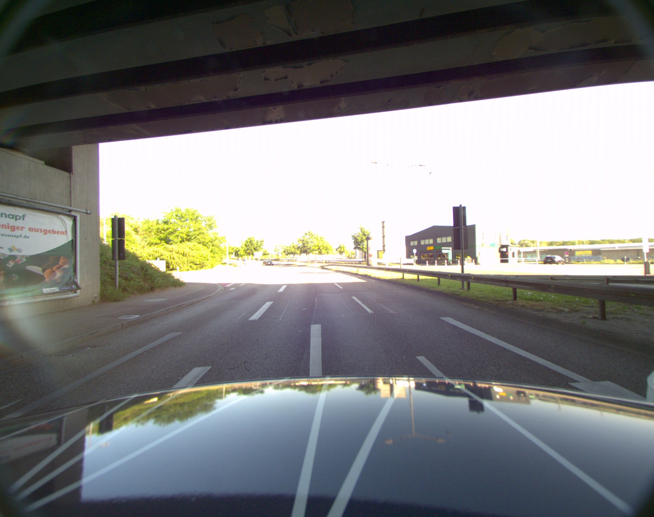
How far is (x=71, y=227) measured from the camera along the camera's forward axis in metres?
7.44

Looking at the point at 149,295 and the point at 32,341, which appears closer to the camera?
the point at 32,341

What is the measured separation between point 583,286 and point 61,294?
19445 millimetres

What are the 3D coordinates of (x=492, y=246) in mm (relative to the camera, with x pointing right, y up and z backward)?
(30916, 2704, -43114)

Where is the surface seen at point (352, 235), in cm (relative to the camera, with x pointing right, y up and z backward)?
(586, 617, -5646)

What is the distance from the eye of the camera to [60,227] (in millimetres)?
7168

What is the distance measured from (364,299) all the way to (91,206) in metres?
10.6

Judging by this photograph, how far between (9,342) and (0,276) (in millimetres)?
2347

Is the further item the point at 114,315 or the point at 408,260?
the point at 408,260

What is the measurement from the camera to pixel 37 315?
6.64 meters

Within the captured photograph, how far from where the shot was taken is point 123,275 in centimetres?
1132

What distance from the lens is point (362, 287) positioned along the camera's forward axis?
13321 millimetres

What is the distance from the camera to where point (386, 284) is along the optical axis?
47.7ft

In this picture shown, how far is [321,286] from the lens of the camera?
579 inches

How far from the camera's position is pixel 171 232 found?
55013mm

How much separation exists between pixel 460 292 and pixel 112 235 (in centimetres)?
1461

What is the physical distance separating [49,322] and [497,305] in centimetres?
1270

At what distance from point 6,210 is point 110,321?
12.4 ft

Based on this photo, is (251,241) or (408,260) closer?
(408,260)

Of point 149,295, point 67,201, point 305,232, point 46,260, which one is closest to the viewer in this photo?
point 46,260

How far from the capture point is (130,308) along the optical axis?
819cm

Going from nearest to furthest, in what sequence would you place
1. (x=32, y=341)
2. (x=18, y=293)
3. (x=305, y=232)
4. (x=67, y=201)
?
(x=32, y=341) → (x=18, y=293) → (x=67, y=201) → (x=305, y=232)

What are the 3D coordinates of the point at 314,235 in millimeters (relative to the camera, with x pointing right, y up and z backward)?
(-3630, 6627, -60218)
